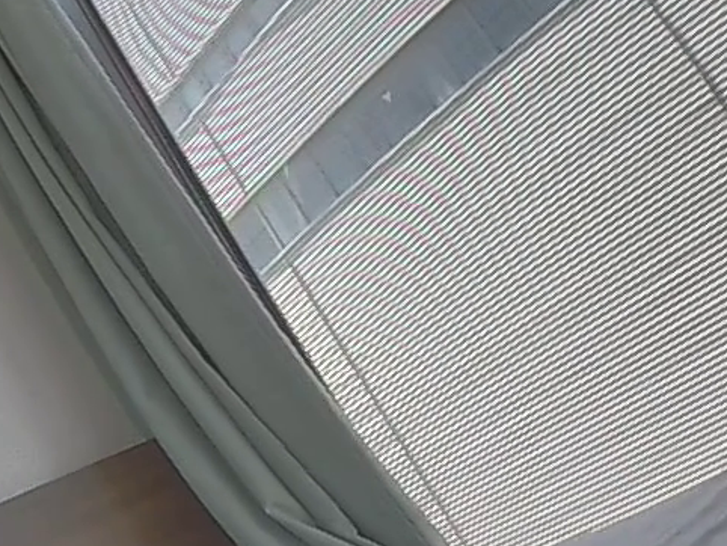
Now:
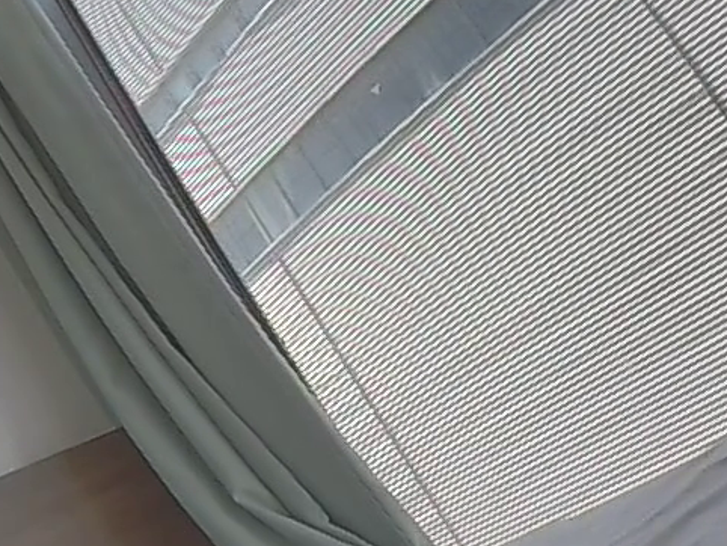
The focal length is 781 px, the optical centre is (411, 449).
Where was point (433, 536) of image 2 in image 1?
[450, 542]
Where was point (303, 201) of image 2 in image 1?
[314, 207]
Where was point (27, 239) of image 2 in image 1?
[60, 252]
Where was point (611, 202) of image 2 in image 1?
[634, 225]
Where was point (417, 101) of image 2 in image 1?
[444, 124]
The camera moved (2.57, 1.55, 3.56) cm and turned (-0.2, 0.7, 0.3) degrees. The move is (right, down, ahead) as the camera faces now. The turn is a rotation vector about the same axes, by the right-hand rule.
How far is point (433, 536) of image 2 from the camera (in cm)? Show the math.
In image 1: (450, 542)
Lens distortion: small
Corrected for the turn = (450, 542) rotated by (0.2, -0.7, -0.3) degrees = (441, 539)
Shift in x = 441 − 433 = 8 px, too small to triangulate
Depth by eye ≈ 124.2 cm
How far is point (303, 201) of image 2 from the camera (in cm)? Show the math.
In image 1: (314, 207)
Lens distortion: small
Corrected for the turn = (314, 207) rotated by (0.2, -0.7, -0.3) degrees = (303, 204)
Shift in y = 204 − 201 = 3 px, too small to triangulate
Depth by eye ≈ 120.2 cm
